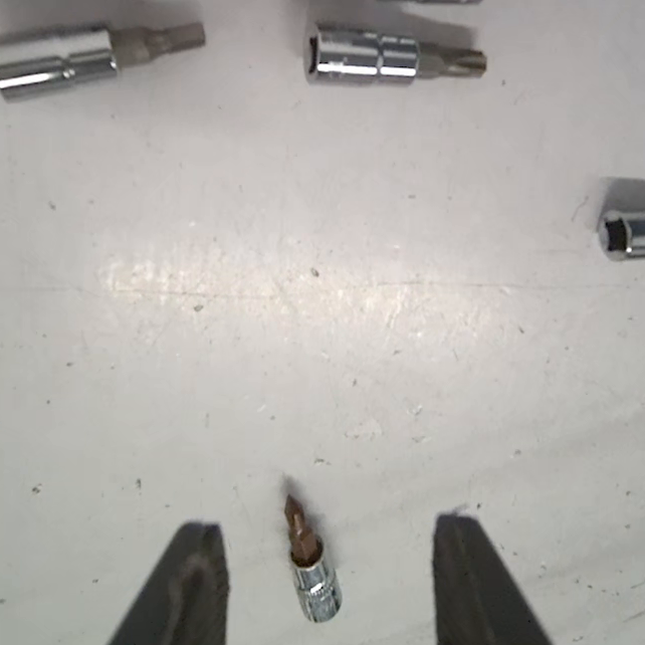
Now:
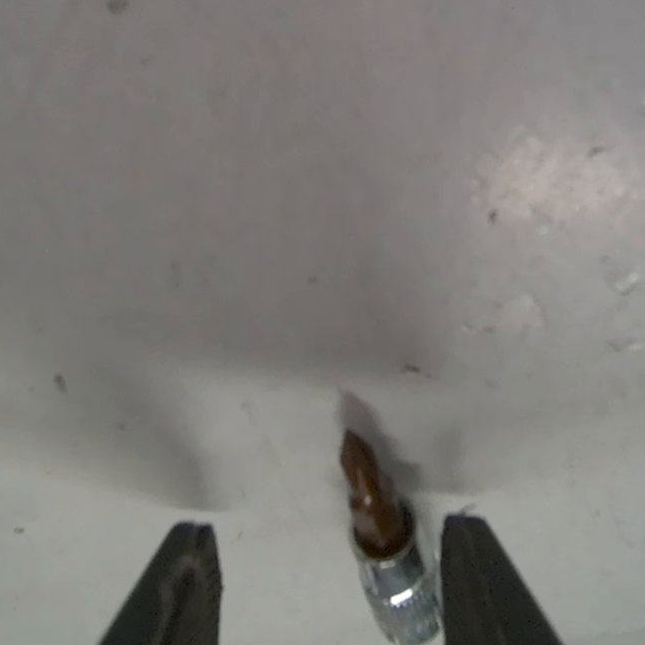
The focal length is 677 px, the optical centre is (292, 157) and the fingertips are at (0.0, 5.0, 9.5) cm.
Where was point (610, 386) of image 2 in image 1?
[416, 461]
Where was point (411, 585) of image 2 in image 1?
[322, 580]
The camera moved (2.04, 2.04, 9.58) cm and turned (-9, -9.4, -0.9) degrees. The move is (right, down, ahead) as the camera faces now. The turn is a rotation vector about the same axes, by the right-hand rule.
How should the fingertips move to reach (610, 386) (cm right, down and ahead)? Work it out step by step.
Same point in image 1: (416, 461)
Lens distortion: small
Corrected for the turn = (416, 461) rotated by (9, 9.4, 0.9) degrees = (521, 353)
Disparity in x = 521 - 610 = -89 px
Pixels from centre = 521 - 292 = 229 px
Depth = (focal length * move right - pixels from centre * move ahead) / disparity = (677 * 2.04 - 229 * 9.58) / (-89) = (1381.08 - 2193.82) / (-89) = -812.74 / (-89) = 9.1 cm
Right of the camera ≈ 4.3 cm
Down from the camera ≈ 2.9 cm
From the fingertips = (right, down, depth) - fingertips = (4.3, 2.9, 9.1) - (0.0, 5.0, 9.5) = (4.3, -2.1, -0.4) cm
Between the fingers? no
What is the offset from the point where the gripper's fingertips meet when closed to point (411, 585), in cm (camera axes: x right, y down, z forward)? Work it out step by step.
Same point in image 1: (322, 580)
Lens distortion: small, but non-square pixels can throw off triangulation
Depth ≈ 10.5 cm
Right of the camera ≈ 1.8 cm
Down from the camera ≈ 6.2 cm
From the fingertips = (right, down, depth) - fingertips = (1.8, 6.2, 10.5) - (0.0, 5.0, 9.5) = (1.8, 1.2, 1.0) cm
Between the fingers? maybe
